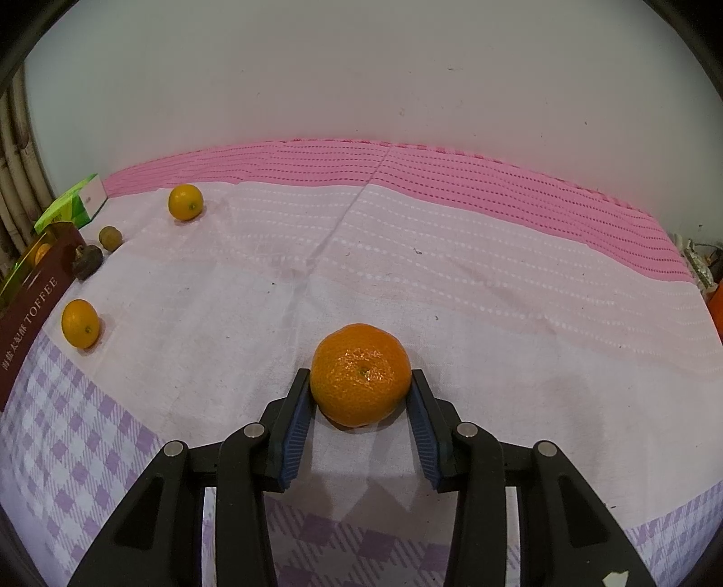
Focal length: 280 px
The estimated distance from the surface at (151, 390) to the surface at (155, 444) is 0.032 meters.
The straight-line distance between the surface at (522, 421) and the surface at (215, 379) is 0.153 meters.
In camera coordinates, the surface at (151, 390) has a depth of 0.117 meters.
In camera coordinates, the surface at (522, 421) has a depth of 0.109 meters.
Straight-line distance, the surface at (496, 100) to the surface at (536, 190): 0.131 meters.
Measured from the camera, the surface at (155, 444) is 0.098 meters away.
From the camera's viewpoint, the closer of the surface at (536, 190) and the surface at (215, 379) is the surface at (215, 379).
